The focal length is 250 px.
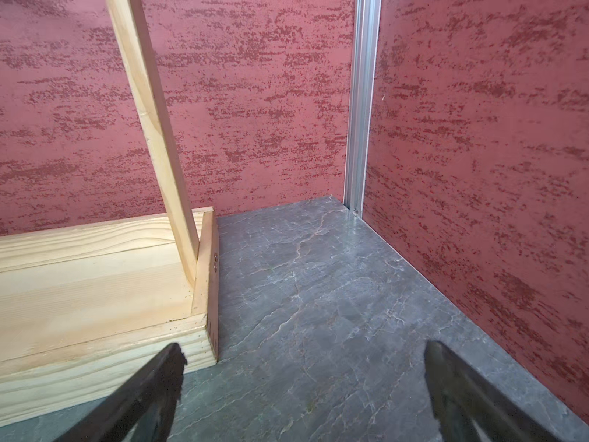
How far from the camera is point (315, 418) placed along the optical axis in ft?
0.68

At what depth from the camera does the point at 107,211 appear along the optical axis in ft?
1.45

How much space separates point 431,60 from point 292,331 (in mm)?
370

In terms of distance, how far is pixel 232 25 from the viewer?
37.5cm

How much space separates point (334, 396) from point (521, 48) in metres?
0.35

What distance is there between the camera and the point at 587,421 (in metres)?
0.23

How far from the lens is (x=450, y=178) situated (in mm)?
330

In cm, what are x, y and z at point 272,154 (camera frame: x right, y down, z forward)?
(-4.2, -12.2, 48.2)

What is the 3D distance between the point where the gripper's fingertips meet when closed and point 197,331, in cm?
16.3

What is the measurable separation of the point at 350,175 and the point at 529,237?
1.095 ft

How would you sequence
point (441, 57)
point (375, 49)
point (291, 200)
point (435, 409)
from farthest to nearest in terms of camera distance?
point (291, 200) → point (375, 49) → point (441, 57) → point (435, 409)

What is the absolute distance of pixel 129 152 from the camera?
409 mm

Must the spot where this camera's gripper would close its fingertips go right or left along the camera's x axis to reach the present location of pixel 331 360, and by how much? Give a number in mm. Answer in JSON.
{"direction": "right", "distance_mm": 34}

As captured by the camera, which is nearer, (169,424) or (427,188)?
(169,424)

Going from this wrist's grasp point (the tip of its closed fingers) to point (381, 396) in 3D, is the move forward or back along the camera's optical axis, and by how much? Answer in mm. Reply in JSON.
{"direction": "forward", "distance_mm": 123}

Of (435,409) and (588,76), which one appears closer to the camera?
(435,409)

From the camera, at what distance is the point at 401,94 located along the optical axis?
389 mm

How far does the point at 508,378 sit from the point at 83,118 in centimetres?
59.9

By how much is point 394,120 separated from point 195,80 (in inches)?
13.06

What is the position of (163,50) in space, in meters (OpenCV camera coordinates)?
(-0.192, -0.234, 0.365)

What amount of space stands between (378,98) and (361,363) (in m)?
0.41

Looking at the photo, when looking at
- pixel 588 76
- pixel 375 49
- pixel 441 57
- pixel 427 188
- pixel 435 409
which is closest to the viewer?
pixel 435 409

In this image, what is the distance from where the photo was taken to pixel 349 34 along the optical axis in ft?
1.43

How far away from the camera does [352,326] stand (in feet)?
0.92

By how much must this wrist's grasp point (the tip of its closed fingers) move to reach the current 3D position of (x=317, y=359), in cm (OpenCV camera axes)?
(2.0, 8.0, 15.4)

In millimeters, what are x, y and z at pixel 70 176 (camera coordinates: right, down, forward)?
(-355, -66, 401)

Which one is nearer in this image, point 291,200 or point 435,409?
point 435,409
